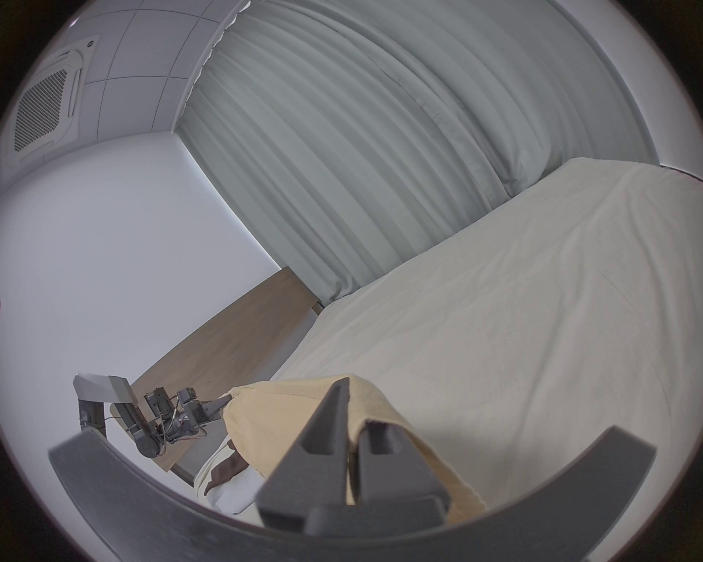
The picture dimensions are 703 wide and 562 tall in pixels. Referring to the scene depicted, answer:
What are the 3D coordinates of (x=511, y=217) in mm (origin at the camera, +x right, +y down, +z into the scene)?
(665, -265, 616)

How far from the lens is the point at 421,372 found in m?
0.373

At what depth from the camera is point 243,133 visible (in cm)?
107.5

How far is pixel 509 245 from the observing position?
1.637ft

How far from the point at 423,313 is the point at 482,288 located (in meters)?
0.191

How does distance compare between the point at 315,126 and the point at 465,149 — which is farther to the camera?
the point at 315,126

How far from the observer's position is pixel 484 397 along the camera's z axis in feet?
0.753

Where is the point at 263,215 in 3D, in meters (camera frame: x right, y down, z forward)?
(-0.676, -0.510, 1.340)

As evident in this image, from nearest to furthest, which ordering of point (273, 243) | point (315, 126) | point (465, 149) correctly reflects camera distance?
point (465, 149), point (315, 126), point (273, 243)

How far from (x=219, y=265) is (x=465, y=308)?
146.5 centimetres

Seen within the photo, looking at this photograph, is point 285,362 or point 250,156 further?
point 250,156

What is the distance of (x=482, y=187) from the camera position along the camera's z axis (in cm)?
80.2

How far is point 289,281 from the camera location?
1.475 m

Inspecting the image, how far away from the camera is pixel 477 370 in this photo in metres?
0.282

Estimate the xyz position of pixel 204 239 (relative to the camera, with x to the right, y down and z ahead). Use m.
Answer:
(-1.096, -0.321, 1.193)

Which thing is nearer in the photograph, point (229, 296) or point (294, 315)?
point (229, 296)

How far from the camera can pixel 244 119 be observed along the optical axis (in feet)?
3.362

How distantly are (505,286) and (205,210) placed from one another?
1.904 meters

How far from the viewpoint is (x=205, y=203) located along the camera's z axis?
4.243 feet

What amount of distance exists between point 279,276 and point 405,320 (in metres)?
1.133

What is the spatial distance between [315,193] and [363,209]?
0.338 meters

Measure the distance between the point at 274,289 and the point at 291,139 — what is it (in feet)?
3.439

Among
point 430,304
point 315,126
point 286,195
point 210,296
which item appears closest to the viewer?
point 430,304
